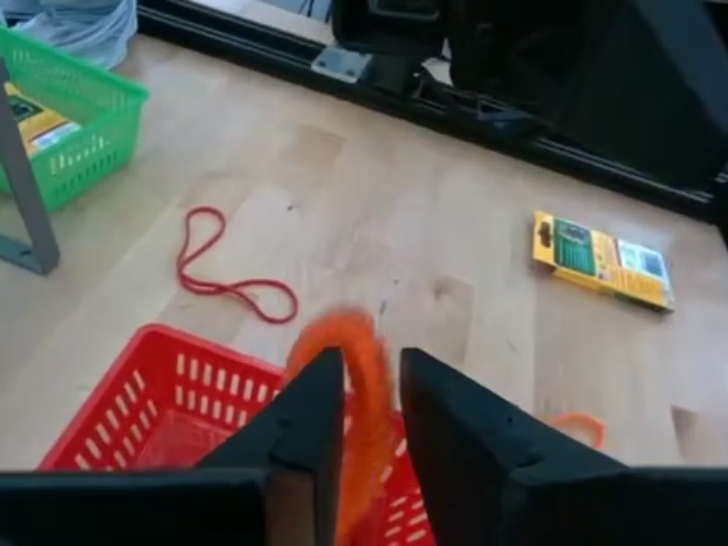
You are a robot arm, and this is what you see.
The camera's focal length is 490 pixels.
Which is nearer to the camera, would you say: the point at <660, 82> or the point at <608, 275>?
point at <660, 82>
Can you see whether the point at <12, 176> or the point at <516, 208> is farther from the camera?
point at <516, 208>
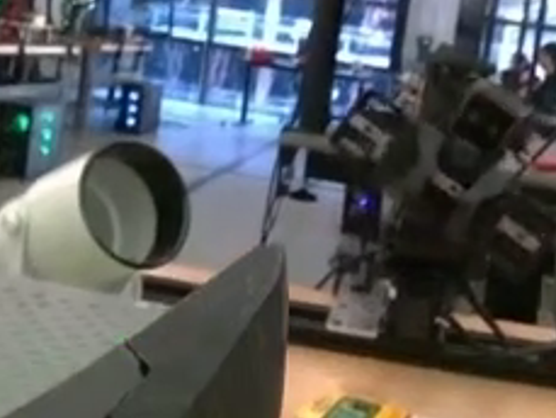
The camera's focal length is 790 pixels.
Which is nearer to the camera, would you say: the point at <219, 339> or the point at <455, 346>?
point at <219, 339>
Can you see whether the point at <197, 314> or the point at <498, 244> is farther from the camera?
point at <498, 244>
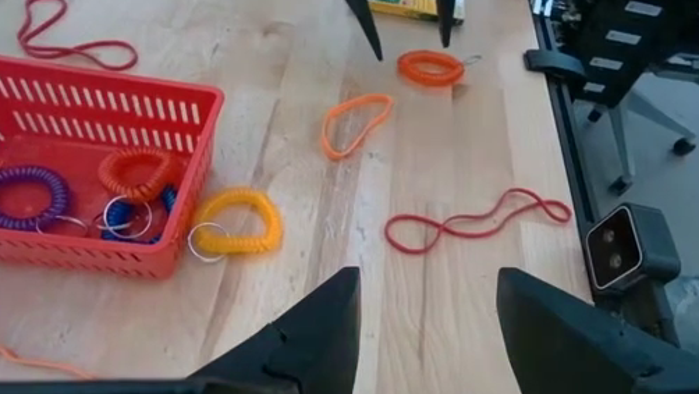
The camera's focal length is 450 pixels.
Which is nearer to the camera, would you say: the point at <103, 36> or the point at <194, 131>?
point at <194, 131>
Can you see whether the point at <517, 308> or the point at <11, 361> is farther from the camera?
point at <11, 361>
